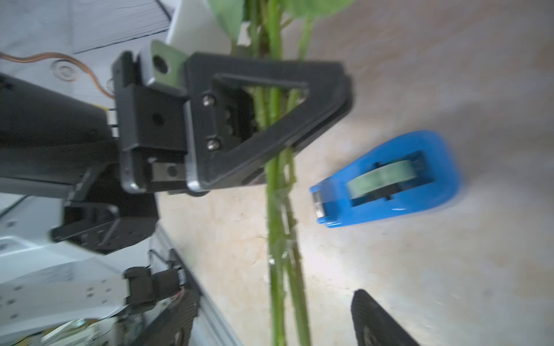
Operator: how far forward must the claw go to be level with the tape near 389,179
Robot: 0.071 meters
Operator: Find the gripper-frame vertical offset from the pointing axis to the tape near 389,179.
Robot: up by 0.022 meters
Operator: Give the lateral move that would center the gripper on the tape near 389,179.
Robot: right by 0.087 meters
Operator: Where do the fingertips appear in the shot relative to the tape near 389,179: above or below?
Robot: below
